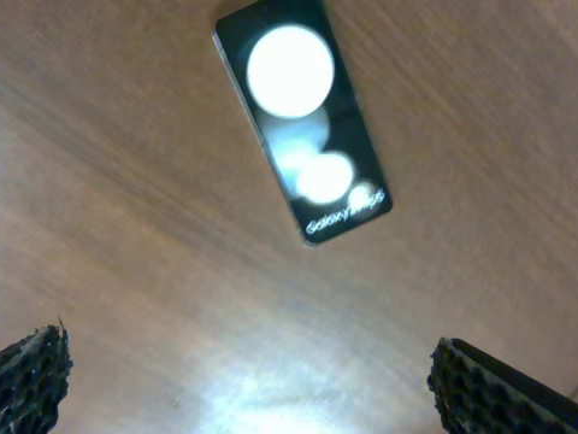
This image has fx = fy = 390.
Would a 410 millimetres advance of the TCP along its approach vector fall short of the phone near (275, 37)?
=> No.
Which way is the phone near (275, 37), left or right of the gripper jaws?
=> Should be right.
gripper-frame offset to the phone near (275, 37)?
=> Go 11 millimetres right, 66 millimetres up and 200 millimetres forward.
